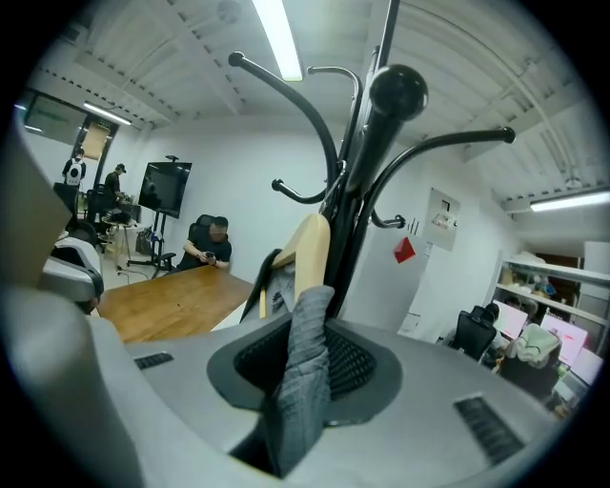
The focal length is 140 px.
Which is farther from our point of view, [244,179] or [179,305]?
[244,179]

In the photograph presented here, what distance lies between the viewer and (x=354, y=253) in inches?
5.57

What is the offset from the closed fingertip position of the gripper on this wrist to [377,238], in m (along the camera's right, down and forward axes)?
(0.508, -0.084, 0.841)

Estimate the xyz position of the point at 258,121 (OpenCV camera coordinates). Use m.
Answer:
(-0.652, -1.654, 1.548)

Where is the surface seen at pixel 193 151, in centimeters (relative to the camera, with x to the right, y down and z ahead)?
(-176.1, -143.9, 166.3)

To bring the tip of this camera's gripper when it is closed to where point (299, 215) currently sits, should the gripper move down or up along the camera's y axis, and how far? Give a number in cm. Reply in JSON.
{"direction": "up", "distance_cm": 34.9}

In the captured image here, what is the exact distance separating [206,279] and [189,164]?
1.425 metres

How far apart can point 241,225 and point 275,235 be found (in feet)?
1.488

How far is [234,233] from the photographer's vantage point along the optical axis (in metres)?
1.625

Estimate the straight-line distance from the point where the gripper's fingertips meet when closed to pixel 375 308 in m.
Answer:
1.094

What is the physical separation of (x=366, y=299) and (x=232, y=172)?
2.016 metres

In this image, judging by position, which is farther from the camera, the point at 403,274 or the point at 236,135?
the point at 236,135

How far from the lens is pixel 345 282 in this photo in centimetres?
13.8

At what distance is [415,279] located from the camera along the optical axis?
2.972 ft

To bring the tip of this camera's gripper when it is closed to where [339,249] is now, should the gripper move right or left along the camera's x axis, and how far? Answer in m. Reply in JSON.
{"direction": "right", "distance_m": 0.040}

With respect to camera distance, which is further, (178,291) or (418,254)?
(418,254)

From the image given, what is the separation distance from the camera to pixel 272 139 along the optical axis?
153.7 cm

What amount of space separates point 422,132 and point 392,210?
1.064 m

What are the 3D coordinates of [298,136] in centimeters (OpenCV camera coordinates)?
(-9.7, -129.2, 150.6)

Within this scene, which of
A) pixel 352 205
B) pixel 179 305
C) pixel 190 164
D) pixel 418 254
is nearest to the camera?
pixel 352 205

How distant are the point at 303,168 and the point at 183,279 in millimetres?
1550

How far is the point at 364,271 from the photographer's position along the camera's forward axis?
3.213ft

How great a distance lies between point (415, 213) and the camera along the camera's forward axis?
51.84 inches

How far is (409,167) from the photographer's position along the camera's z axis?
4.403ft

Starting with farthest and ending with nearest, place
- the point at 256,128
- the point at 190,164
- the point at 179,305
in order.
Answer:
1. the point at 256,128
2. the point at 190,164
3. the point at 179,305

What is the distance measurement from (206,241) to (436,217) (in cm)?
239.1

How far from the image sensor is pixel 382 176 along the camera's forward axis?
0.138 metres
